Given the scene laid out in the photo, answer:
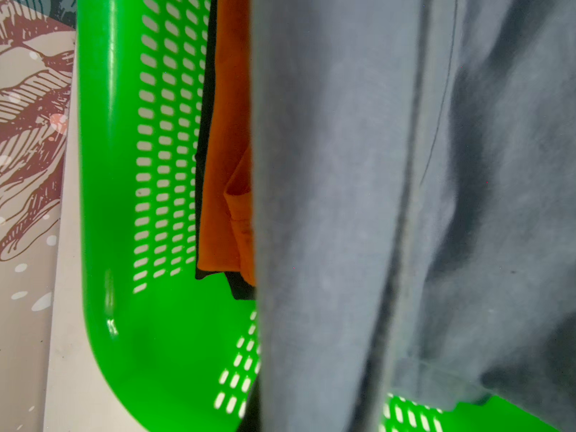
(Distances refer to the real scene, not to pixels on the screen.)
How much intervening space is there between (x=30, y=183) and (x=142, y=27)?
23.6cm

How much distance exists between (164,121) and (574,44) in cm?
18.1

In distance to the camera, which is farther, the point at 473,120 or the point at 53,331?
the point at 53,331

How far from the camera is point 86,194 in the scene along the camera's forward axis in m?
0.113

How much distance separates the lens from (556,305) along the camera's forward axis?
0.096m

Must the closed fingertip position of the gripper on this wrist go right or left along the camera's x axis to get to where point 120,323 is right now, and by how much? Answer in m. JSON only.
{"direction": "left", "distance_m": 0.092}

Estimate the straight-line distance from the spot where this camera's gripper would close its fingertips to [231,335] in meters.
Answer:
0.085

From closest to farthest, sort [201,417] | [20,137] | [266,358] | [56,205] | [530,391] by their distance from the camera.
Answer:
[266,358] → [530,391] → [201,417] → [20,137] → [56,205]

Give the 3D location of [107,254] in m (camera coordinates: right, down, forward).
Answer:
(-0.089, 0.018, 0.122)

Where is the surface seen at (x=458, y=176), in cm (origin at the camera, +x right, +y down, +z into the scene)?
(7.5, -1.7, 10.4)

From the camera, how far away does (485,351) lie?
0.111 meters

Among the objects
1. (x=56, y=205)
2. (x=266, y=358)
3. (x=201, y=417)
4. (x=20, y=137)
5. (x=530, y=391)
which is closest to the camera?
(x=266, y=358)

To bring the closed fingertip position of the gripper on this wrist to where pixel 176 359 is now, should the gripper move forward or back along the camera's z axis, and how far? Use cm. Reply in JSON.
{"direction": "forward", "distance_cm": 4.9}

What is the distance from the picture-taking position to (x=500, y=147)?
0.315ft

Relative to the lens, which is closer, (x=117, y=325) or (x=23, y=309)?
(x=117, y=325)

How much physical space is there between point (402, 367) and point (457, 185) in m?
0.093

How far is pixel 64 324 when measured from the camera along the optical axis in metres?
0.274

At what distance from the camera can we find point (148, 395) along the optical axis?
13.2cm

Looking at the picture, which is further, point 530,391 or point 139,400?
point 139,400

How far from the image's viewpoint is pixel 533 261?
94 millimetres

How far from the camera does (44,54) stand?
0.724 feet

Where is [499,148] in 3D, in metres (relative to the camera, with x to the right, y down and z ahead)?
(0.087, -0.026, 0.096)

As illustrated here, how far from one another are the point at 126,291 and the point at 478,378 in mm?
184

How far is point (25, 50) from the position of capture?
8.28 inches

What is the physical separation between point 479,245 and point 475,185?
0.024 metres

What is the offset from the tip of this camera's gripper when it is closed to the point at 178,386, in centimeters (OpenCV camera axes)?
(-6.3, 3.9, 4.1)

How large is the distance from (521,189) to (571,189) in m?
0.015
